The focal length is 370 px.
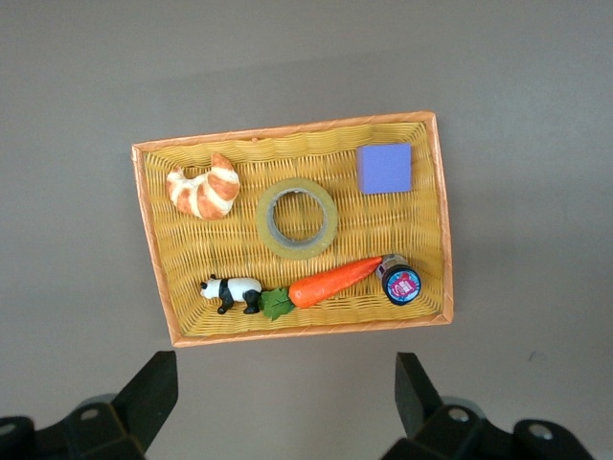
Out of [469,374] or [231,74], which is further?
[469,374]

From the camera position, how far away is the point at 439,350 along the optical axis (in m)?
0.580

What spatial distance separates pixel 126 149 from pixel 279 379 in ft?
1.382

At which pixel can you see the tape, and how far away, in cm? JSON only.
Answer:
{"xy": [263, 220], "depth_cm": 49.8}

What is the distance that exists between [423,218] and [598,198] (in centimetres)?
26.8

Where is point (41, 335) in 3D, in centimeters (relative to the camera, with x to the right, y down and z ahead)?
(-42.8, 16.3, 58.8)

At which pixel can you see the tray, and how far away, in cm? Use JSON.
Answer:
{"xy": [306, 331], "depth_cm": 50.7}

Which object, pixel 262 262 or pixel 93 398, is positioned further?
pixel 93 398

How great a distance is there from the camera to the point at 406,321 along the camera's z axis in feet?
1.662

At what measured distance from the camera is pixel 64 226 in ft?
1.833

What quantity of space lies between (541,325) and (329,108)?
0.462 meters

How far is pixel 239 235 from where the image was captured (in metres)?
0.552

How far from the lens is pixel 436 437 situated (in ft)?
0.306

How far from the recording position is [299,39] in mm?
511

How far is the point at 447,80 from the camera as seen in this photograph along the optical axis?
1.694 feet

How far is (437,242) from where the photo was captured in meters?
0.494

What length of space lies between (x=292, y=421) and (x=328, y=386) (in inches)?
3.33

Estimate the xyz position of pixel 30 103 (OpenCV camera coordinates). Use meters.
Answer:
(-0.403, -0.188, 0.531)

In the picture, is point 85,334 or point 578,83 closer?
point 578,83
